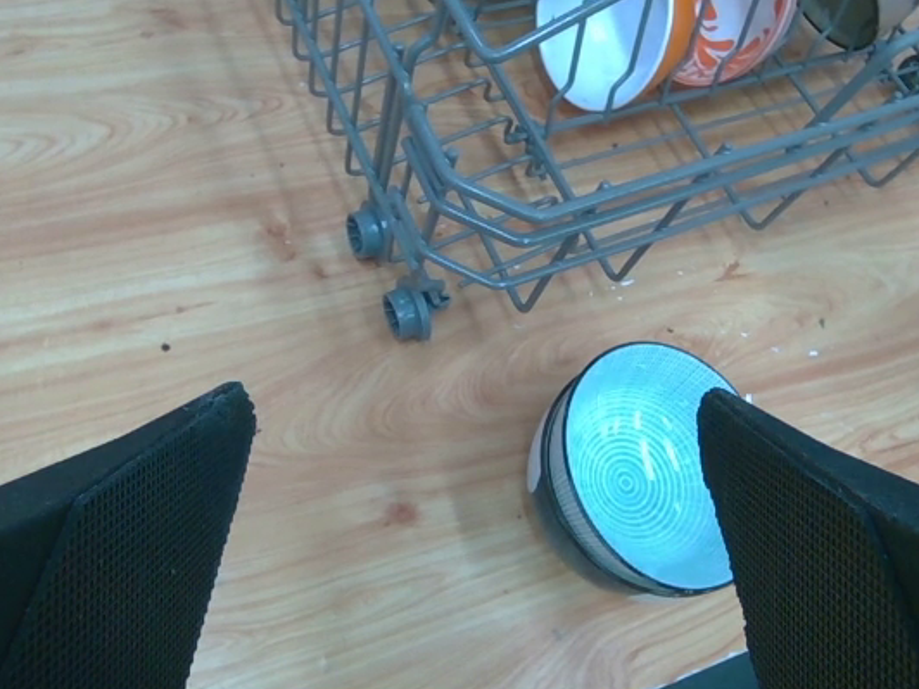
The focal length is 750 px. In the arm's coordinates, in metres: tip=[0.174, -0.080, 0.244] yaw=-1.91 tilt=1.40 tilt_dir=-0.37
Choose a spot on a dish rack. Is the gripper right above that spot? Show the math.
Dish rack: pixel (475, 137)
Spot straight below the gripper: (377, 587)
Offset right in the image ≈ 0.039 m
Offset up in the image ≈ 0.280 m
Image right, in the arm's axes = (cos(yaw), sin(yaw)) = (cos(-1.91), sin(-1.91)) = (-0.333, -0.943)
Image up, in the arm's axes = (-sin(yaw), cos(yaw)) = (0.943, -0.333)
Move = offset right × image right + offset up × image up = 0.039 × (-0.333, -0.943) + 0.280 × (0.943, -0.333) = (0.251, -0.130) m
New position = tip + move = (0.174, -0.080) + (0.251, -0.130) = (0.425, -0.210) m
Distance to move = √(0.251² + (-0.130)²) = 0.283 m
Lined up (within 0.02 m)? 0.283 ≥ 0.02, so no
